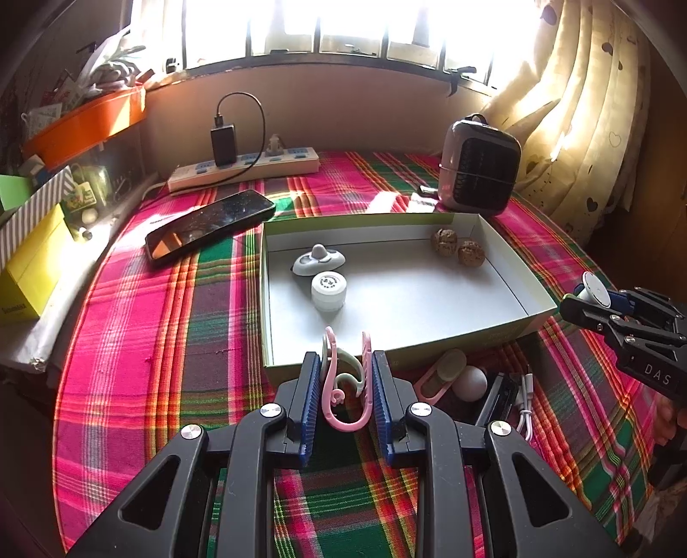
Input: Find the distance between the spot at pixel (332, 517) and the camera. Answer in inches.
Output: Around 4.2 in.
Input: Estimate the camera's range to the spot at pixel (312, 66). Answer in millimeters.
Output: Around 376 mm.
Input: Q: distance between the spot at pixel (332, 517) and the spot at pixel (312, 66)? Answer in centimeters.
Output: Around 62.8 cm.
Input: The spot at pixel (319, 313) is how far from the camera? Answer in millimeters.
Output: Around 202 mm.
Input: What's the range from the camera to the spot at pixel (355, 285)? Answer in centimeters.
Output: Around 22.5 cm.
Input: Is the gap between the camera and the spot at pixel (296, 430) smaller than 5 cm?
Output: No.
